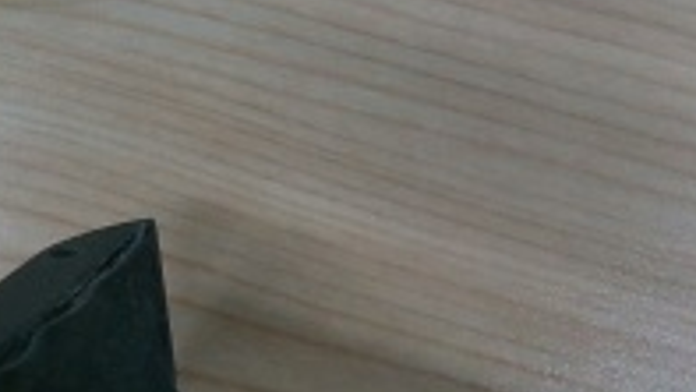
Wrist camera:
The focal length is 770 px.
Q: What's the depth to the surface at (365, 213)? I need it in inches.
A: Close to 5.5 in.
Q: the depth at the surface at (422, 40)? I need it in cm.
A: Around 15.4 cm.
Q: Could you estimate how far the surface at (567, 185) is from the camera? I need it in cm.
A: It's 13.4 cm away.
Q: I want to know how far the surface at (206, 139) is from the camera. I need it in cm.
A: Its depth is about 15.4 cm.
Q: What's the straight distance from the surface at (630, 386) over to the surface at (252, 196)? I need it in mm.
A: ~75 mm
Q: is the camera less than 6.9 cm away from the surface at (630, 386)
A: No
